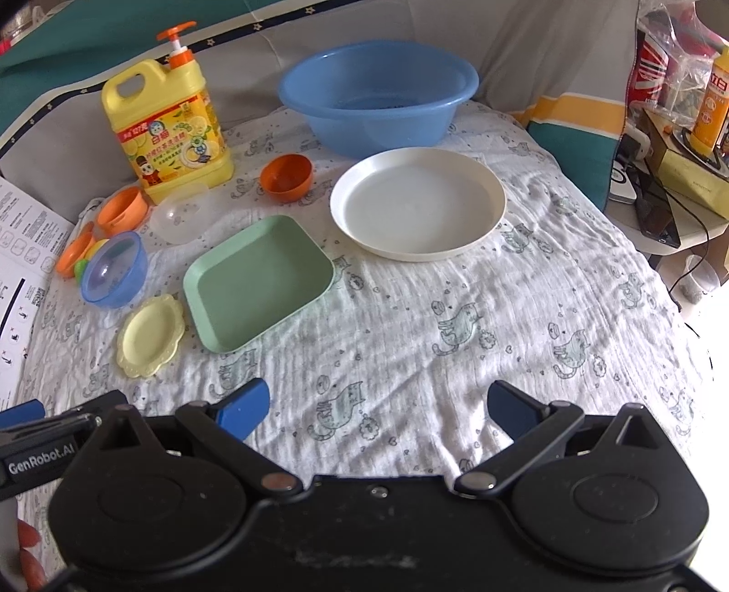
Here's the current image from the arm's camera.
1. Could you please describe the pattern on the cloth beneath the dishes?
The cloth is printed with small greyish-green cartoon animals and other little motifs.
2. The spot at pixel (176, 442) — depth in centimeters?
About 7.5 cm
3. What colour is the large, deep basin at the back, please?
Light blue
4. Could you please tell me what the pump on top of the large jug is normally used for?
It is normally used to dispense liquid from the jug.
